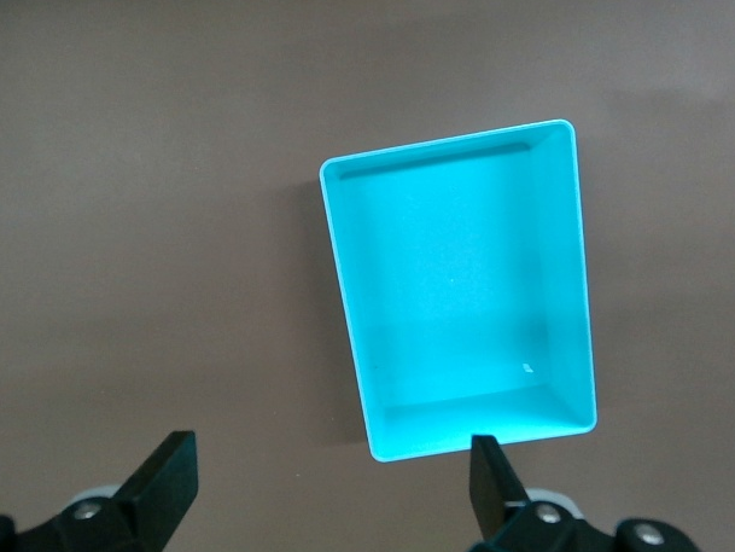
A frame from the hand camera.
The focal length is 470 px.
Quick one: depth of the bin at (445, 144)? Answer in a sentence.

From where the picture was taken, the bin at (445, 144) is about 44.3 cm away.

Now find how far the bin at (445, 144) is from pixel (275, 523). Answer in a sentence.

distance from pixel (275, 523) to the bin at (445, 144) is roughly 53.2 cm

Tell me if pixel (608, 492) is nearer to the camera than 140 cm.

Yes.

